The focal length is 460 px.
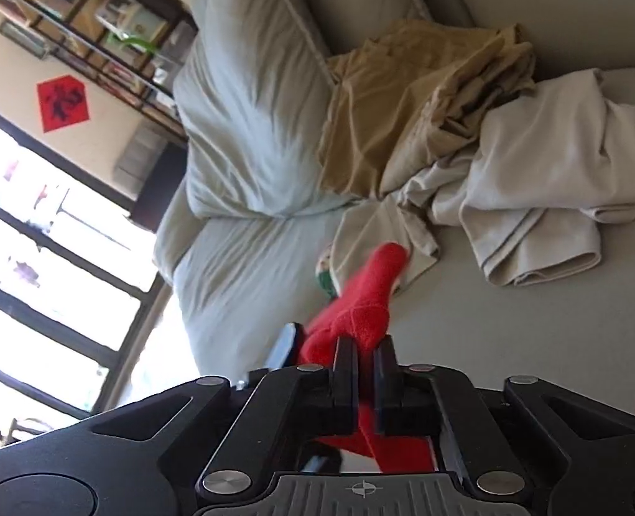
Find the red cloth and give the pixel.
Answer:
(365, 299)

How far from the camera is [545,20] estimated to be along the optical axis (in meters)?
0.407

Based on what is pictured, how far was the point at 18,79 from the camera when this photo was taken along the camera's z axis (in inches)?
93.45

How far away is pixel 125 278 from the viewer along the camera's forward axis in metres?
3.020

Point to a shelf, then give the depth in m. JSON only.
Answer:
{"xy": [79, 6], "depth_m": 1.378}

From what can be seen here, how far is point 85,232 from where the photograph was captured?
284.8cm

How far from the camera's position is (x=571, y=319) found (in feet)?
0.918

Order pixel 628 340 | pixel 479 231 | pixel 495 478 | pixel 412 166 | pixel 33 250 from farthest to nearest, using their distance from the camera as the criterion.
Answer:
1. pixel 33 250
2. pixel 412 166
3. pixel 479 231
4. pixel 628 340
5. pixel 495 478

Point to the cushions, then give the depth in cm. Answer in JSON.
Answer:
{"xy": [259, 112], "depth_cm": 66.3}

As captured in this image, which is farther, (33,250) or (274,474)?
(33,250)

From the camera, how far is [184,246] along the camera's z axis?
4.386 feet

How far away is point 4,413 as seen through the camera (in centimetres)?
283.0

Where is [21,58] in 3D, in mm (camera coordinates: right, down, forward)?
(-1946, -1241, 2335)

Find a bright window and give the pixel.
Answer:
[5, 248]

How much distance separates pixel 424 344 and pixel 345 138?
0.281 m

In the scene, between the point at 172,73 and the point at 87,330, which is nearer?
the point at 172,73

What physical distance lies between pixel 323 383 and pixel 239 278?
31.45 inches

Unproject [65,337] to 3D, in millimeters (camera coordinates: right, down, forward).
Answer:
(-1815, 567, 2944)

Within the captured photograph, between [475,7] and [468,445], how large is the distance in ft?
1.839

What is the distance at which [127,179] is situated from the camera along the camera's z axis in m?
2.805

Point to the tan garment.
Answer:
(421, 99)

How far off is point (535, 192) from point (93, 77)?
293.1 cm
